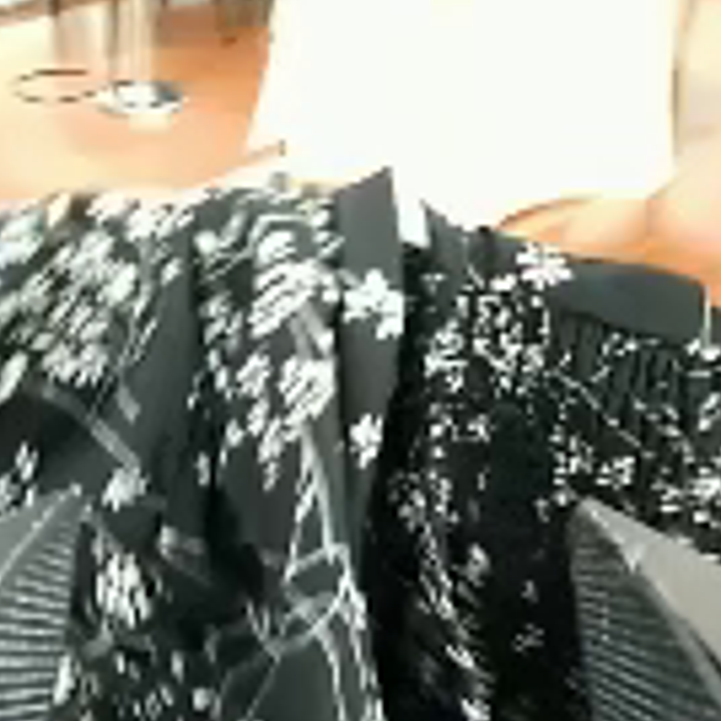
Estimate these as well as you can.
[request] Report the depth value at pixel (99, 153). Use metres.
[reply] 2.818 metres
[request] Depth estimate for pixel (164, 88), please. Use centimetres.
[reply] 317.1 centimetres
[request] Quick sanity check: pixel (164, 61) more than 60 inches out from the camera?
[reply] yes
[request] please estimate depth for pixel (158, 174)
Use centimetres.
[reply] 275.2 centimetres
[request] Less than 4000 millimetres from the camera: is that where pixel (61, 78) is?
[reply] yes
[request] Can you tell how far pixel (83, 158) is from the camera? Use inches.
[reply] 109.9 inches
